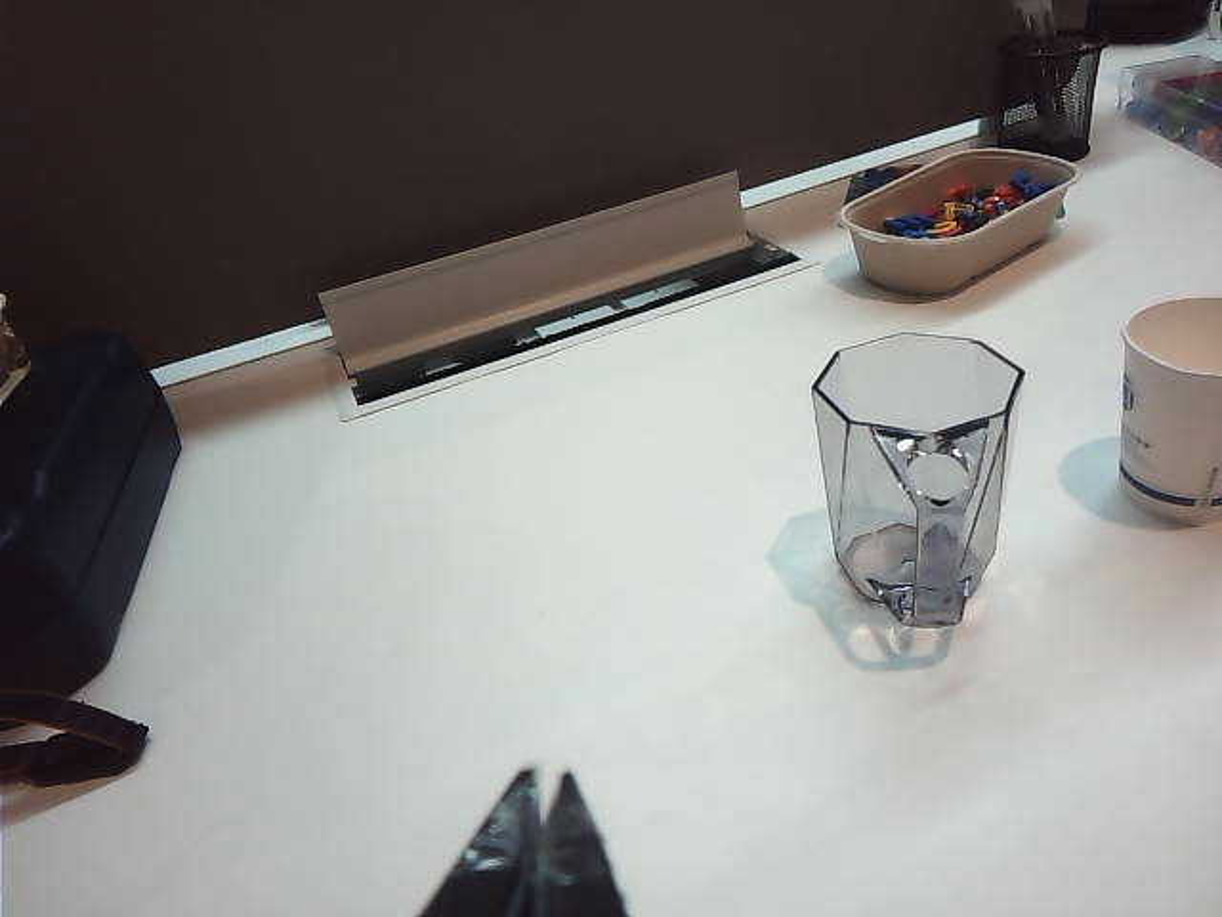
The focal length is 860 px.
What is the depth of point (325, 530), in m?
0.502
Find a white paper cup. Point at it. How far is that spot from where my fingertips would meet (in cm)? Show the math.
Where the fingertips would meet: at (542, 808), depth ≈ 9.5 cm
White paper cup: at (1173, 339), depth ≈ 40.7 cm
Forward = object depth − fingertip depth = 40.7 − 9.5 = 31.2 cm
Right of the fingertips ≈ 26.4 cm
Down from the fingertips ≈ -9.5 cm
Straight-line distance = √(forward² + right² + down²) = √(31.2² + 26.4² + (-9.5)²) = 42.0 cm
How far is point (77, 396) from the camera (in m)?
0.492
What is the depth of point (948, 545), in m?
0.319
